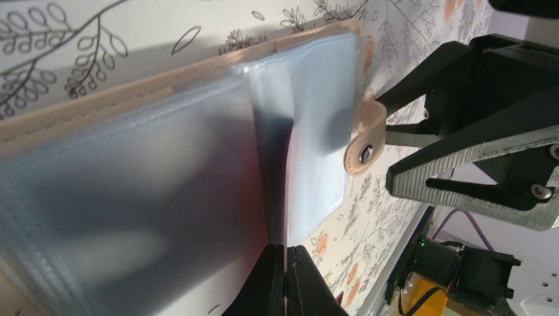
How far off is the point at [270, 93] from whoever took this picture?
The depth is 95 millimeters.
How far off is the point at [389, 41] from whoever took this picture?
The depth is 179 millimeters.
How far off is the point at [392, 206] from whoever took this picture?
The depth is 316 millimeters.
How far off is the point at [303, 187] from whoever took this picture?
The depth is 129 millimeters.
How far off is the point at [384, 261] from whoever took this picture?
The depth is 378 millimeters.
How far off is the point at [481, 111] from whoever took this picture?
The depth is 169 millimeters.
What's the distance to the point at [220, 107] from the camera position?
The camera is 80 millimeters from the point at [220, 107].
